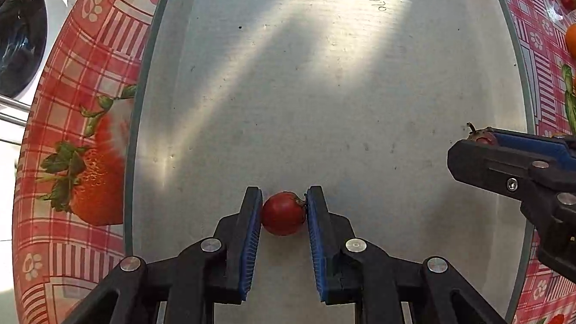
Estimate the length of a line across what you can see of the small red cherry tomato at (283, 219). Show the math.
Real size ≈ 2.1 cm
Endpoints: (283, 191), (283, 236)
Size in pixels = 236 - 191 = 45 px
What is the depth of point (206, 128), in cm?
14.0
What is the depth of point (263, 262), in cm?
12.6
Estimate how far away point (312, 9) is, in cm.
15.1
